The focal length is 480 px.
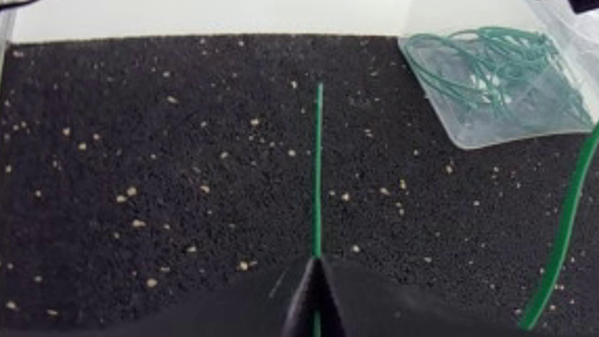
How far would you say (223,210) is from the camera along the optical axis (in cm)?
30.4

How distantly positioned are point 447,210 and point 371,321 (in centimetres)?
31.0

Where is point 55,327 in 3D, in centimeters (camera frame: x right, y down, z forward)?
(-13.7, 9.0, 23.1)

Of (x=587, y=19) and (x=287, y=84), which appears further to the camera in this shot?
(x=287, y=84)

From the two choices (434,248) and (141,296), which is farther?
(434,248)

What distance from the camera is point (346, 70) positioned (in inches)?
16.08

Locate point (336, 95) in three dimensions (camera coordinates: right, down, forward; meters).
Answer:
(0.030, -0.060, 0.388)

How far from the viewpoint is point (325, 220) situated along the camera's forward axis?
320 mm

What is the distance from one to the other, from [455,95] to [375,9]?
170 millimetres

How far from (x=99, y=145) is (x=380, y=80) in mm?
243

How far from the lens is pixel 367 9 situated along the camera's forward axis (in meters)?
0.489

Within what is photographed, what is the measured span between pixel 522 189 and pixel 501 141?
0.048 metres

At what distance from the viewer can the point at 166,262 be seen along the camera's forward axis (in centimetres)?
27.4

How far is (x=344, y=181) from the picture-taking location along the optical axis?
0.343 metres

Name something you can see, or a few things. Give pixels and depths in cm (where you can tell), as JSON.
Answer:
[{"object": "black speckled worktop", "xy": [156, 185], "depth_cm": 29.9}, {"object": "thin green plastic cable tie", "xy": [577, 185]}]

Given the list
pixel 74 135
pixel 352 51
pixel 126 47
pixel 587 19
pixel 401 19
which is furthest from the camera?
pixel 401 19

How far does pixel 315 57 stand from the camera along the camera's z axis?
405 mm

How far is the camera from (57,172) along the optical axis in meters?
0.281
